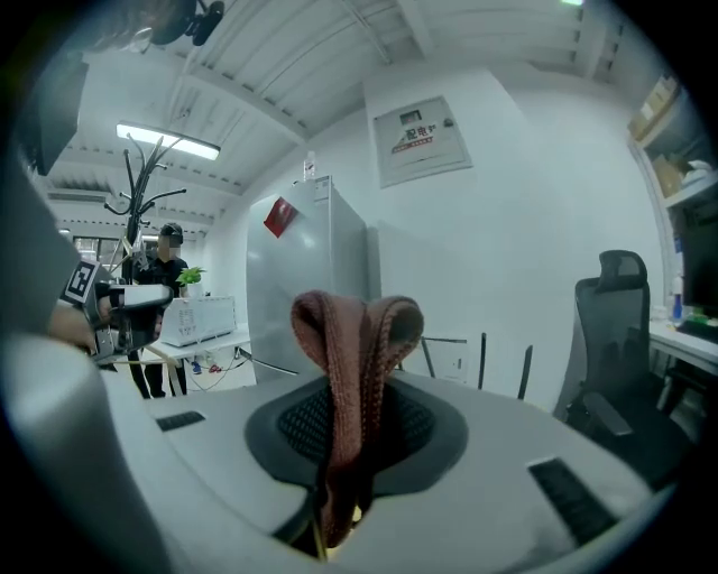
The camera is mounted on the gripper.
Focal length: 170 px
point (298, 265) camera depth = 0.657 m
z offset point (223, 160) from point (353, 157) = 0.478 m
camera proximity point (358, 269) vs point (331, 185) = point (331, 185)
point (380, 234) depth (from camera) = 0.849 m
viewer distance to point (424, 268) = 0.738 m
point (424, 268)–point (353, 157) distance = 1.101 m
direct distance point (223, 160)–point (380, 234) = 2.615 m
